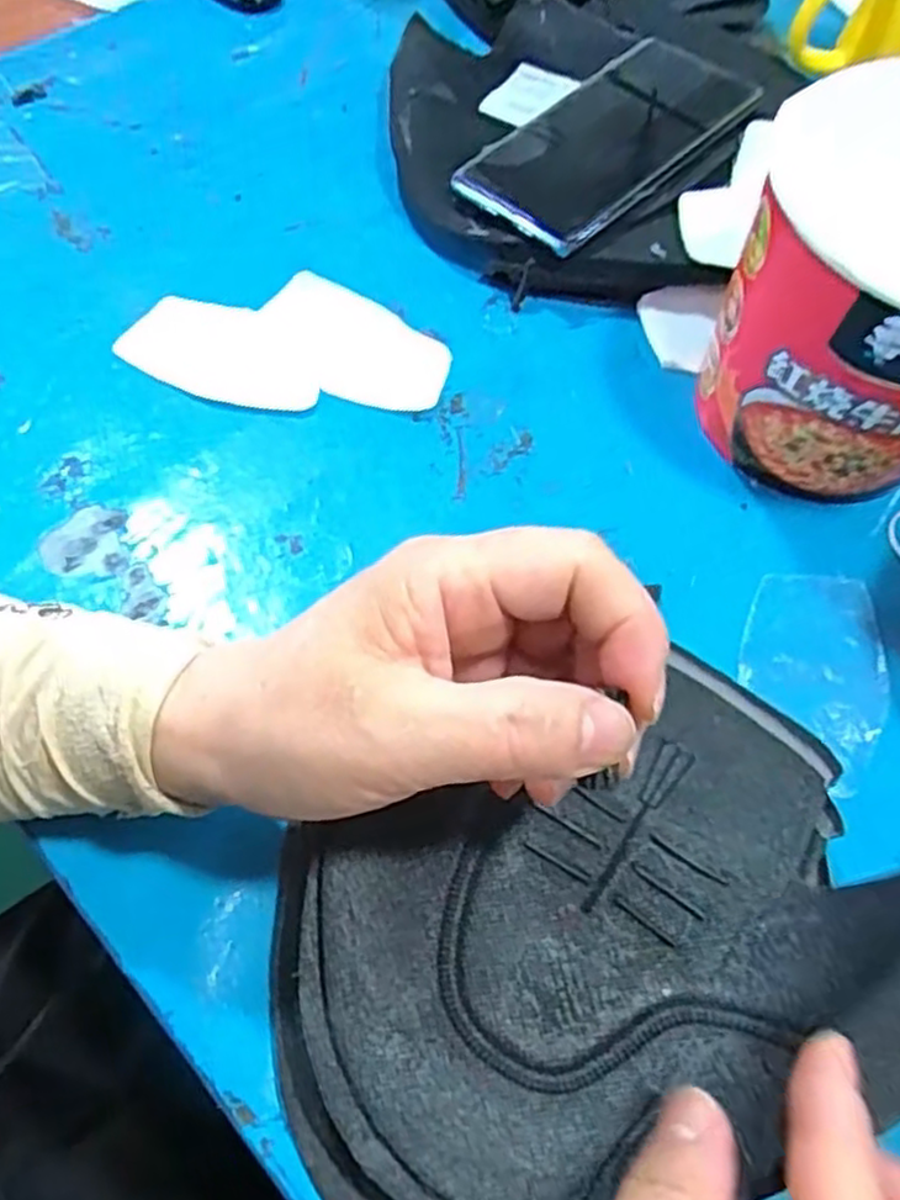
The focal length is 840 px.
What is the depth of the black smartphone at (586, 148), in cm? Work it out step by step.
Edge pixels: (500, 221), (716, 64)
True span across the line of sight ≈ 12.7 cm
Span in pixels = √((716 − 500)² + (221 − 64)²) = 267 px
Depth = focal length × true span / span in pixels = 840 × 12.7 / 267 = 40.0 cm
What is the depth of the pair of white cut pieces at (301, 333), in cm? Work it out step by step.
Edge pixels: (112, 346), (449, 350)
True span across the line of sight ≈ 15.3 cm
Span in pixels = √((449 − 112)² + (350 − 346)²) = 337 px
Depth = focal length × true span / span in pixels = 840 × 15.3 / 337 = 38.1 cm
